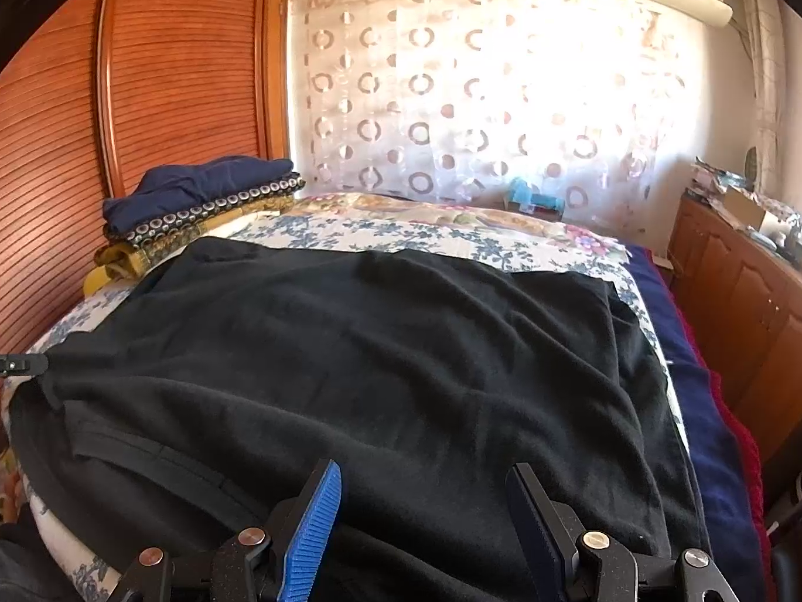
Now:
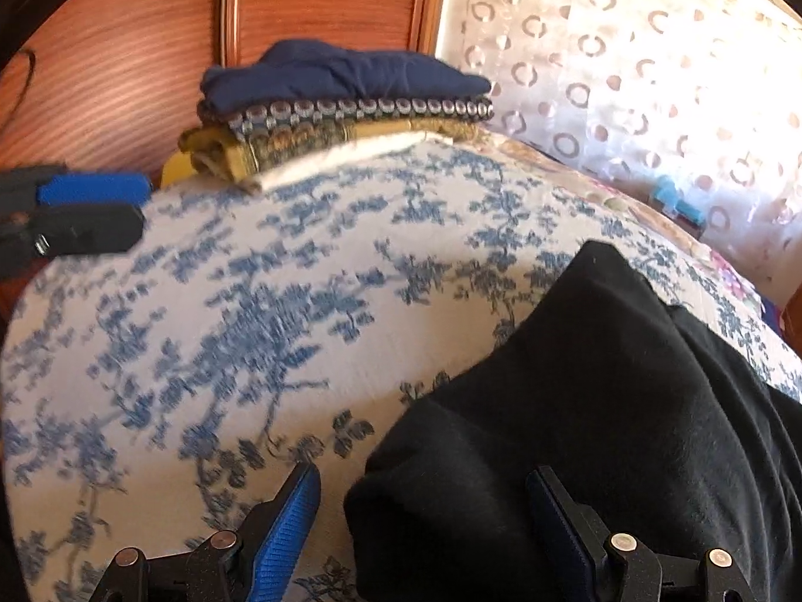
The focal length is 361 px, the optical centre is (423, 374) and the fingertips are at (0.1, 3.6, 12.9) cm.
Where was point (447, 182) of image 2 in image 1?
[269, 241]
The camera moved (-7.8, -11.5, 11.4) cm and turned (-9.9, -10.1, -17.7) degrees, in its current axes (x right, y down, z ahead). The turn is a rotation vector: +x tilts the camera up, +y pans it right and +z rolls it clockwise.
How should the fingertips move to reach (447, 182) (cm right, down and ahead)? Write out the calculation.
Same point in image 1: (269, 241)
Lens distortion: too large to triangulate
Estimated depth ≈ 27.9 cm
Right of the camera ≈ 2.1 cm
Down from the camera ≈ -16.6 cm
From the fingertips = (right, down, depth) - fingertips = (2.1, -16.6, 27.9) - (0.1, 3.6, 12.9) = (2.0, -20.2, 15.0) cm
If I closed now, would that point be between the fingertips? no
